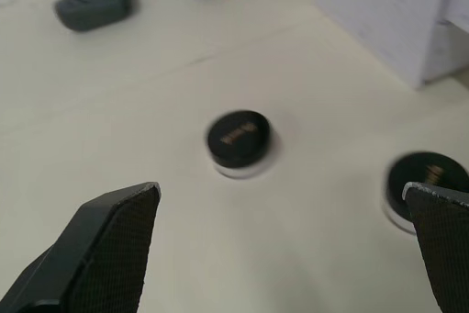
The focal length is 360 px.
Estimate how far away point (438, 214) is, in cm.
8.5
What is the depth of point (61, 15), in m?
0.464
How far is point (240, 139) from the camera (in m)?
0.282
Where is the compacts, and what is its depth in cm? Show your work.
Pixel: (239, 140)
Endpoints: (239, 110), (239, 178)
Apparent size = 178 − 110 = 68 px
True size ≈ 5.7 cm
Distance = focal length × true size ÷ apparent size = 360 × 5.7 ÷ 68 = 30.2 cm
